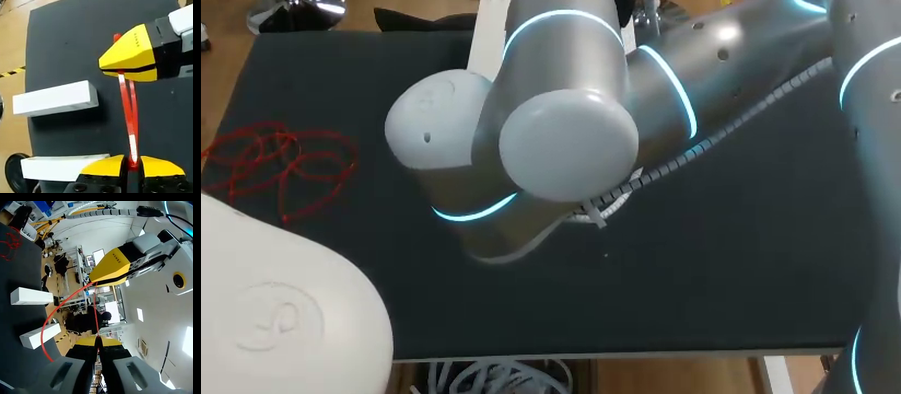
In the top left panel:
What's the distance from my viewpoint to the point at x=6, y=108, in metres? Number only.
1.625

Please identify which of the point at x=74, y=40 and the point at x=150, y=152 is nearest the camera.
point at x=150, y=152

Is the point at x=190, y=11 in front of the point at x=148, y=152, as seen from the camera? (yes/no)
yes

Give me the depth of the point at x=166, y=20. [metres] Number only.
0.113

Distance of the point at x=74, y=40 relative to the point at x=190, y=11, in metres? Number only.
0.615

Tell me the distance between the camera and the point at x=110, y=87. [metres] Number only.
0.600

